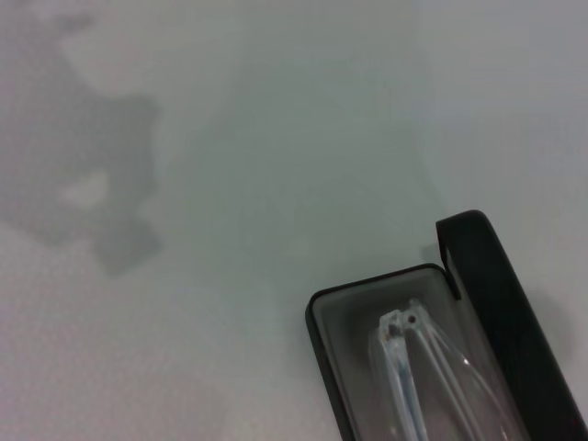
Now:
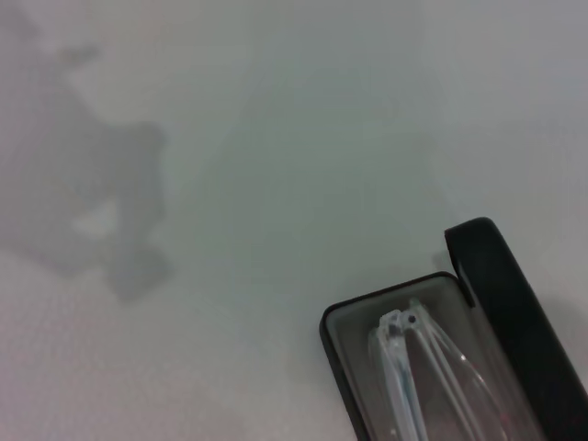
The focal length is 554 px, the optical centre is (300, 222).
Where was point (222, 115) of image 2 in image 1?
[218, 93]
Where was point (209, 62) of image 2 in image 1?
[206, 38]
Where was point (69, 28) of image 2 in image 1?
out of view
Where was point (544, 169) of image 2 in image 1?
[535, 166]
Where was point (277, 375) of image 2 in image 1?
[259, 354]
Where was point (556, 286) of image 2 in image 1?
[539, 281]
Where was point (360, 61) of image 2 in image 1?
[359, 47]
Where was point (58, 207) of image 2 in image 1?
[47, 175]
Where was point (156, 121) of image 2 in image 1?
[150, 95]
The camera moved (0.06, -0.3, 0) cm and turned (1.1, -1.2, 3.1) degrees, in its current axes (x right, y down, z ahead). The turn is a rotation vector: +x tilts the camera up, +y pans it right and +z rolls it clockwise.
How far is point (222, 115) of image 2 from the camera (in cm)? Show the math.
In image 1: (218, 93)
Lens distortion: small
Without the rotation = (218, 93) rotated by (-1.1, 1.2, -3.1) degrees = (224, 109)
Parallax in y = 109 - 115 = -6 px, too small to triangulate
Estimated depth ≈ 29.1 cm
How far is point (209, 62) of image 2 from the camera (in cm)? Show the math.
In image 1: (206, 38)
Lens distortion: small
Without the rotation = (206, 38) rotated by (-1.1, 1.2, -3.1) degrees = (209, 55)
Parallax in y = 55 - 62 = -7 px, too small to triangulate
Estimated depth ≈ 30.6 cm
